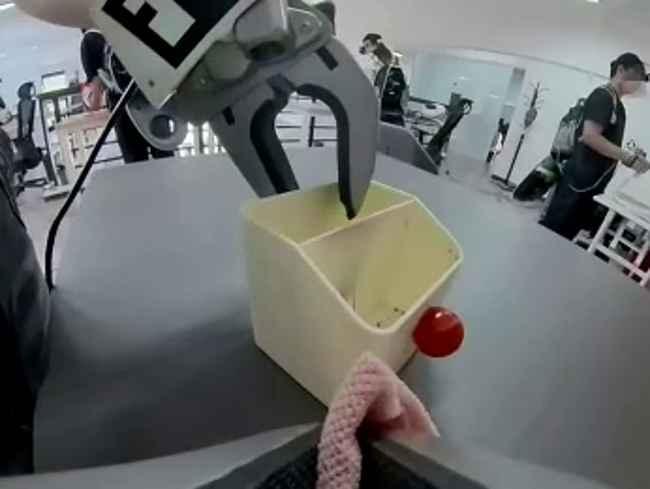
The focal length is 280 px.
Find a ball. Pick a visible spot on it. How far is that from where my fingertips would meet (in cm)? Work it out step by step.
Where the fingertips would meet: at (326, 414), depth ≈ 10.7 cm
Ball: at (438, 331), depth ≈ 16.5 cm
Forward = object depth - fingertip depth = 16.5 - 10.7 = 5.8 cm
Right of the fingertips ≈ 6.4 cm
Down from the fingertips ≈ -2.2 cm
Total distance = sqrt(forward^2 + right^2 + down^2) = sqrt(5.8^2 + 6.4^2 + (-2.2)^2) = 8.9 cm
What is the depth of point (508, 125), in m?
4.04
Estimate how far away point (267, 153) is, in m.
0.17
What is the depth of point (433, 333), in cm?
16.6
